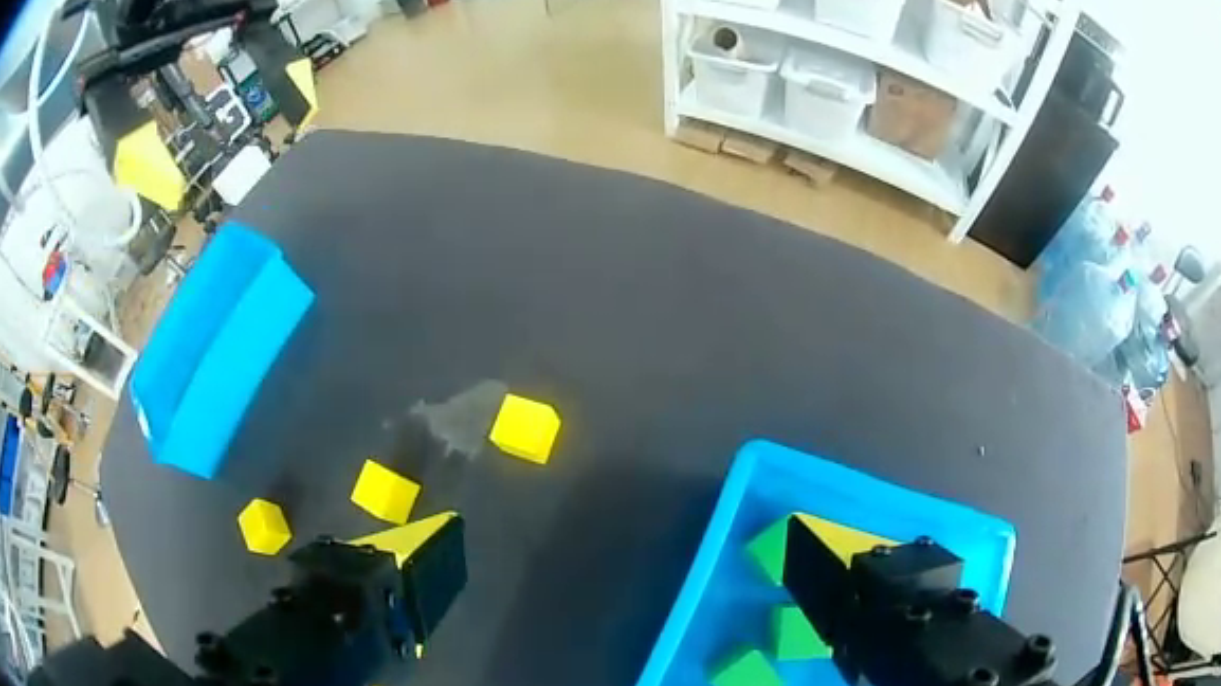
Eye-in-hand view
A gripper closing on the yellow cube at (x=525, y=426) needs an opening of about 3.7 cm.
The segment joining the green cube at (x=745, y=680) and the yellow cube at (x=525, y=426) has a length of 18.6 cm.
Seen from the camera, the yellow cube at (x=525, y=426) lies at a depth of 25.2 cm.
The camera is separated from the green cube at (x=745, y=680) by 17.8 cm.
